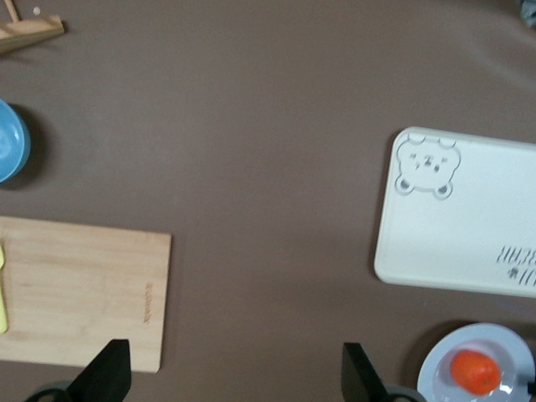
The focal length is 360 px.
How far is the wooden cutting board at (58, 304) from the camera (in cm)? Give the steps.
Actual size ≈ 23.6 cm
Edges: (53, 363), (65, 224)
Apparent size = √((65 − 53)² + (363 − 224)²) = 140 px
Depth = focal length × actual size ÷ apparent size = 360 × 23.6 ÷ 140 = 60.7 cm
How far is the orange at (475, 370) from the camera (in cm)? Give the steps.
Actual size ≈ 7.0 cm
Edges: (466, 390), (484, 354)
Apparent size = √((484 − 466)² + (390 − 354)²) = 40 px
Depth = focal length × actual size ÷ apparent size = 360 × 7.0 ÷ 40 = 63.0 cm
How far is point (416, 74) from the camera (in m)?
0.598
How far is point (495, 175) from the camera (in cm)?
62.7
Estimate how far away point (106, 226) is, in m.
0.589
